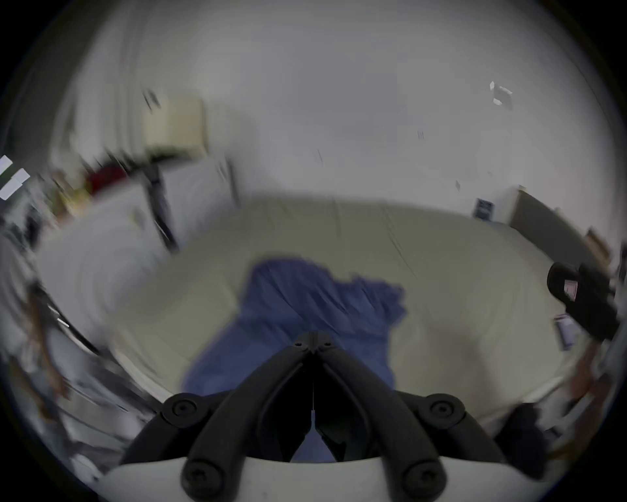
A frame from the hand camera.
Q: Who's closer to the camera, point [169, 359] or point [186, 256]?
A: point [169, 359]
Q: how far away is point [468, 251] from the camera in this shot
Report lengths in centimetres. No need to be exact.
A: 57
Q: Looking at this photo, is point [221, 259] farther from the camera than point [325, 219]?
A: no
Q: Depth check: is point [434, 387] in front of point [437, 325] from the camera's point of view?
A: yes
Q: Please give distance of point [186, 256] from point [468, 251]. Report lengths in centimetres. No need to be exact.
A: 104
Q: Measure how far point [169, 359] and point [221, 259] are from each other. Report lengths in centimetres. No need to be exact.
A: 33
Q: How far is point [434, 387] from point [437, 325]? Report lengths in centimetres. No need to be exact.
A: 15
